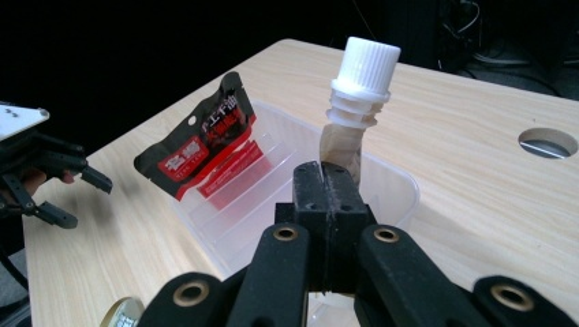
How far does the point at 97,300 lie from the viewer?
1.035ft

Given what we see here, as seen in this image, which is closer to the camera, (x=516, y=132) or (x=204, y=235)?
(x=204, y=235)

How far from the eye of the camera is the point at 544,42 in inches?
47.04

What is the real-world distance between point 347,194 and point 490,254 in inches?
9.05

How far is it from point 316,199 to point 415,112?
0.354 meters

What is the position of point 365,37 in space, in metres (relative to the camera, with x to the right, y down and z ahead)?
(0.384, -0.634, 1.471)

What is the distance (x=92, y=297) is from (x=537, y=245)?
43.2 centimetres

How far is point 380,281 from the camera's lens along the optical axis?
61 millimetres

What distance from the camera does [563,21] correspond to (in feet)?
3.576

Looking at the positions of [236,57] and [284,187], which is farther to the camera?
[236,57]

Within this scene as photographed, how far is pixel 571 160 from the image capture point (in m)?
0.287

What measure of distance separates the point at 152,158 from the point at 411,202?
0.199 meters

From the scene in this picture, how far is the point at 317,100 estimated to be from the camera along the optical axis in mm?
470

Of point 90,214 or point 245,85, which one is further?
point 245,85

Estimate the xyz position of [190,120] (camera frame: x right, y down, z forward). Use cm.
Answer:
(-7.9, -3.6, 24.0)

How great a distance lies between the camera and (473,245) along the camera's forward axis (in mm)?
255

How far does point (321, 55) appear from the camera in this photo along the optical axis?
57.3cm

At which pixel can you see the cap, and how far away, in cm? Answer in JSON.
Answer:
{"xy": [363, 64], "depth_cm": 8.9}
